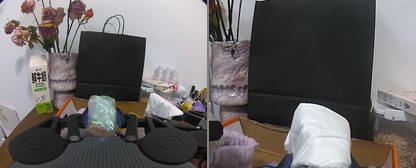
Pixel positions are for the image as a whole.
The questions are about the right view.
The depth of the lilac fluffy cloth at pixel (230, 154) is 238 mm.
Point (217, 86) and the lilac fluffy cloth at pixel (230, 154) are 222 mm apart.
Along the viewing axis, point (361, 134) lies beyond point (325, 154) by 236 mm.
Looking at point (356, 86) and point (217, 86), the camera sits closer to point (356, 86).
In the real scene, point (289, 59) and point (356, 86) are separated by 135 mm, point to point.
As the crow flies, point (277, 63) to point (361, 134) is 208 mm.
The distance from the camera to point (277, 63) comes out to 383 mm.
